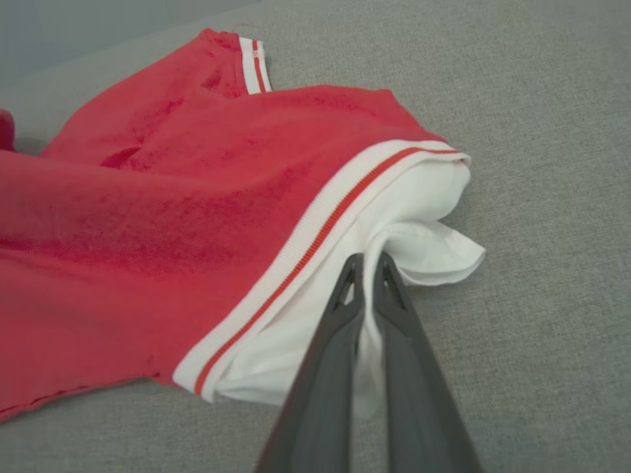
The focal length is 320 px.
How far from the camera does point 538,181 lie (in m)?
0.15

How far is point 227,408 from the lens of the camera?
14.9 centimetres

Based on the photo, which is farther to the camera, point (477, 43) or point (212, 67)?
point (212, 67)

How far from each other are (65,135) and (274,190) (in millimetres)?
178

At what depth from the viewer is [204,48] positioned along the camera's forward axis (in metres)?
0.25

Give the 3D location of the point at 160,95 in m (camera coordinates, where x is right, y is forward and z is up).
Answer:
(-0.107, 0.237, 0.098)

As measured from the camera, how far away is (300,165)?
164 millimetres

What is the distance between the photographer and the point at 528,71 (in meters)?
0.18

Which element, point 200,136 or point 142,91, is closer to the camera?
point 200,136

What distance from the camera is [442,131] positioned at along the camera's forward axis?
7.04 inches

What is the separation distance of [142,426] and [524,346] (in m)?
0.17

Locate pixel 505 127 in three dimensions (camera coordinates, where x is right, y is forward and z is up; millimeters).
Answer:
(107, 170, 62)

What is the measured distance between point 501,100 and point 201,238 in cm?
18.6

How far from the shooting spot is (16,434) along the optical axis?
174 mm

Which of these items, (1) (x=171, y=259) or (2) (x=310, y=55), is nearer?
(1) (x=171, y=259)

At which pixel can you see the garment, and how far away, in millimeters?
(133, 216), 175 millimeters

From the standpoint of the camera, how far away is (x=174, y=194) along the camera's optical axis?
0.17m

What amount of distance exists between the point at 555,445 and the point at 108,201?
227 mm
